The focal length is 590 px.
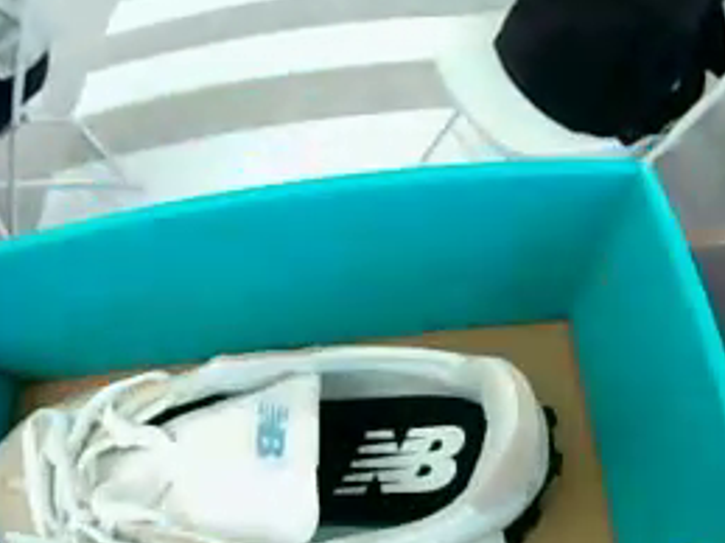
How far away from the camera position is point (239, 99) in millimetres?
1602

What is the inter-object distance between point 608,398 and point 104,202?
1.458 meters

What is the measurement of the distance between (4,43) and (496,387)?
3.825ft

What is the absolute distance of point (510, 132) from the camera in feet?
2.873

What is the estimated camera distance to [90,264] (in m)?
0.239

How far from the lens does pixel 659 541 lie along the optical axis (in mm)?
211

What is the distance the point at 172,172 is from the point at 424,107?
2.226 feet

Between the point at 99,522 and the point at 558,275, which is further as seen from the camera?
the point at 558,275

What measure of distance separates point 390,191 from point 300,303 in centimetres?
9.1

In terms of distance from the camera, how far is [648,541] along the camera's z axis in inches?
8.72

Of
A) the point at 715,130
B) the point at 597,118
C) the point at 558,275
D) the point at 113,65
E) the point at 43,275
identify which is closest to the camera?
the point at 43,275

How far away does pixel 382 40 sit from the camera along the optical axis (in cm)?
168.8

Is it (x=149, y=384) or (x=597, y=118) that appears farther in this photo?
(x=597, y=118)

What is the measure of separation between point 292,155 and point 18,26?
0.757m

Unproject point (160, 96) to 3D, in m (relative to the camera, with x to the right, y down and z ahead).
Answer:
(-0.613, -0.530, 1.650)

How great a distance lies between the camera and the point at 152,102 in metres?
1.643

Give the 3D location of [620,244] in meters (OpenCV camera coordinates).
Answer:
(0.112, -0.014, 0.241)

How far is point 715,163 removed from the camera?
4.597 ft

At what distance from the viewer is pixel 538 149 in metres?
0.857

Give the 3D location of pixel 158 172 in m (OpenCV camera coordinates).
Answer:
(-0.545, -0.270, 1.489)

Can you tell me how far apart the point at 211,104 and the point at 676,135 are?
123.9cm

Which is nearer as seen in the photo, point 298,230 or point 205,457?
point 205,457

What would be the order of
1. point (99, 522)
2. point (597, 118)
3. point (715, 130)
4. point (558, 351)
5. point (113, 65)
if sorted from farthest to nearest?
1. point (113, 65)
2. point (715, 130)
3. point (597, 118)
4. point (558, 351)
5. point (99, 522)
